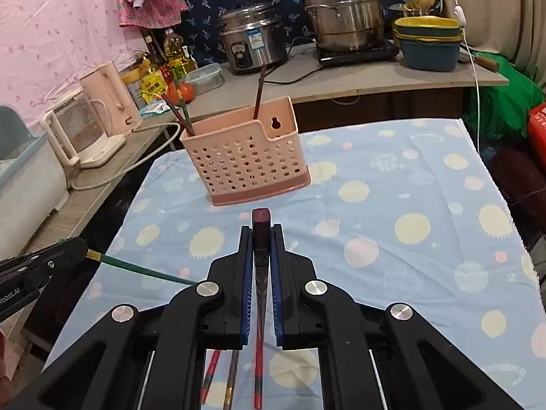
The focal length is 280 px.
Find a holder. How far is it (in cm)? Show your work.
Location: (247, 157)
Endpoints: (195, 167), (299, 141)
Span in pixels = √((299 − 195)² + (167 − 141)²) = 107 px
Real span ≈ 18.1 cm
Distance = focal length × real span ÷ span in pixels = 280 × 18.1 ÷ 107 = 47.4 cm
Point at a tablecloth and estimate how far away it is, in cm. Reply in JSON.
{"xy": [417, 269], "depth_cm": 28.4}
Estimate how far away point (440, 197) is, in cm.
35.9
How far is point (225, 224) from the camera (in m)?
0.456
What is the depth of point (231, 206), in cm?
49.2
